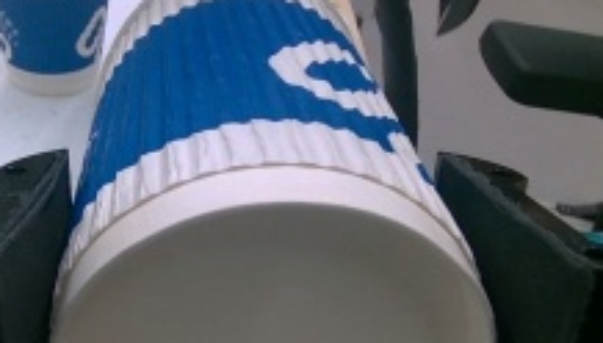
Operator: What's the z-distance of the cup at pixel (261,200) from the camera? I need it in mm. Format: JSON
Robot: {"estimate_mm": 61}
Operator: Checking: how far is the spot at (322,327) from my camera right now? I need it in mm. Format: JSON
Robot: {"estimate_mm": 69}
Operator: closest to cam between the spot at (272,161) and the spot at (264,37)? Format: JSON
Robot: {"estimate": "spot at (272,161)"}
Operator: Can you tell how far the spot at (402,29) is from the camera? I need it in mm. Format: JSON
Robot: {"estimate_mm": 223}
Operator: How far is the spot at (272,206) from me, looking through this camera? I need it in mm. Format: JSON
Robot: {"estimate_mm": 61}
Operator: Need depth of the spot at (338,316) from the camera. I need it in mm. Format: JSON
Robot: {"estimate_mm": 69}
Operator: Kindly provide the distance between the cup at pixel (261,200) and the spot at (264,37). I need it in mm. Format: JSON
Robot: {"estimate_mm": 47}
